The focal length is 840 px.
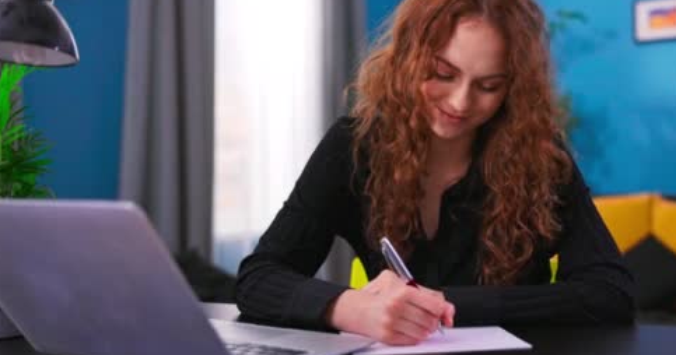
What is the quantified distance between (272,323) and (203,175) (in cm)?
226

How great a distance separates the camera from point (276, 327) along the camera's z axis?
1067 mm

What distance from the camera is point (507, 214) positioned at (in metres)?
1.42

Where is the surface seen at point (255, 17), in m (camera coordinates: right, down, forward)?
(-0.37, -0.71, 3.72)

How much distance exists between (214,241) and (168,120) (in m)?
0.65

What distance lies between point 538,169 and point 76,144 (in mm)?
2078

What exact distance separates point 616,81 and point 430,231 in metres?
3.08

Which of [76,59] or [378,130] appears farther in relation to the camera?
[378,130]

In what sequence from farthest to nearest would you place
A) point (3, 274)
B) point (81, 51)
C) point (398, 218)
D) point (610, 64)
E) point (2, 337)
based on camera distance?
point (610, 64) > point (81, 51) > point (398, 218) > point (2, 337) > point (3, 274)

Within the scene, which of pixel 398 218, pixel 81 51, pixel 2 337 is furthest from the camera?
pixel 81 51

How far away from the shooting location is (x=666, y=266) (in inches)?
130

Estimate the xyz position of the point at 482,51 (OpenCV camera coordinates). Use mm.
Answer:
(235, -206, 1349)

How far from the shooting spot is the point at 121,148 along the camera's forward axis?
10.4 feet

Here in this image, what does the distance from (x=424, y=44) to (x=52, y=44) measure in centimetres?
63

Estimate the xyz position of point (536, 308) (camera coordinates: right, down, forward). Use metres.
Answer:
(0.27, 0.18, 1.13)

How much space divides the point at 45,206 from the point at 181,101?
2594mm

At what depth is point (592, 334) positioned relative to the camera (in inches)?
40.6

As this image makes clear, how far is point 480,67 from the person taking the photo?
1340mm

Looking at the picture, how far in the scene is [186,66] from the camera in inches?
128

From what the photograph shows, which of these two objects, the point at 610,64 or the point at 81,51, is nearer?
the point at 81,51

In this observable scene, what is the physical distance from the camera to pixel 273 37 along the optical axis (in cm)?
383

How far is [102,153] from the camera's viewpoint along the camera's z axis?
3151mm

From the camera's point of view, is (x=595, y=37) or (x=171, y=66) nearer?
(x=171, y=66)
